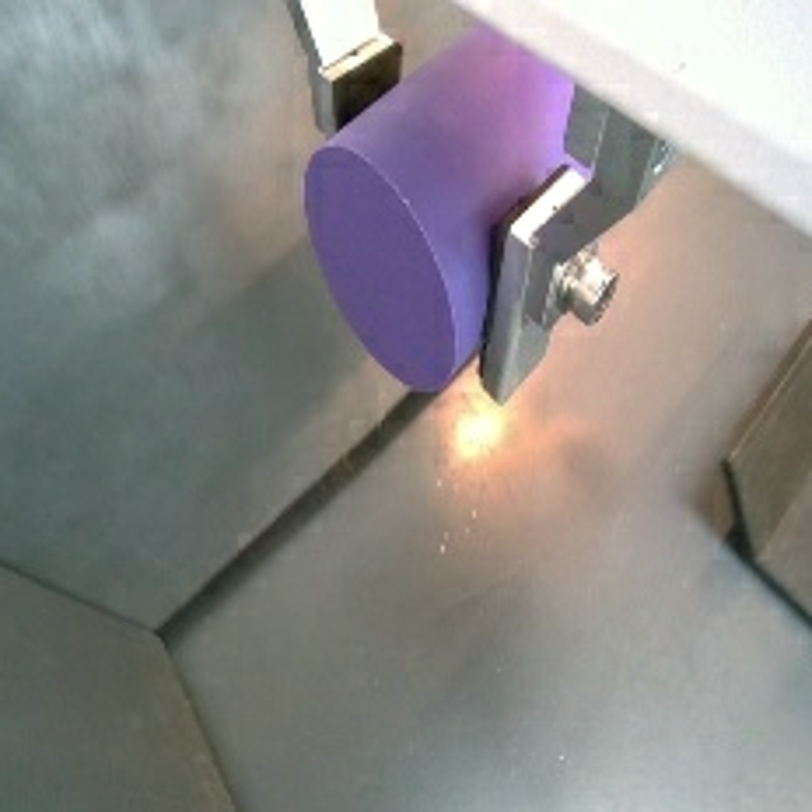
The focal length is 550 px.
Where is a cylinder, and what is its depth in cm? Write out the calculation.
Location: (404, 204)
Endpoints: (320, 150), (493, 227)
Size in the image = √((493 - 320)² + (227 - 150)²) = 189 px
Real size ≈ 4.3 cm
Distance = focal length × real size / size in the image = 550 × 4.3 / 189 = 12.5 cm
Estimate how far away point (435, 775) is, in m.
0.202
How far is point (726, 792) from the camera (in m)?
0.195
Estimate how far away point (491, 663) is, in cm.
22.0
